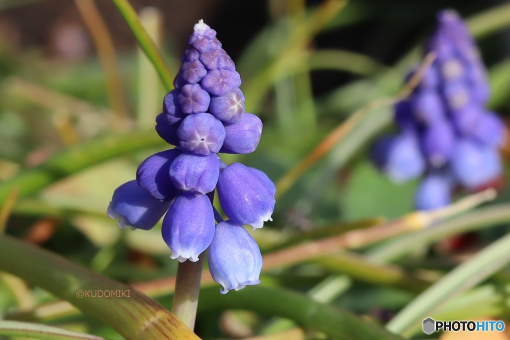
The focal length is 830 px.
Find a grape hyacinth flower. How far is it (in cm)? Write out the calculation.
Position in the image: (202, 169)
Edges: (199, 20), (222, 291)
Apparent size = √((222 - 199)² + (291 - 20)²) = 272 px
Actual size ≈ 2.3 cm
Distance from the camera = focal length · actual size / apparent size = 830 · 2.3 / 272 = 7.0 cm
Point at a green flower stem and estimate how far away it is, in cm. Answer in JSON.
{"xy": [187, 290], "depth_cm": 7.3}
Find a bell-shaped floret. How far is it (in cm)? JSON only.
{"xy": [234, 257], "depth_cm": 6.9}
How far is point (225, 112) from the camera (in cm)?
6.9
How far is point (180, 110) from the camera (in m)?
0.069
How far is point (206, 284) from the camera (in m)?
0.097
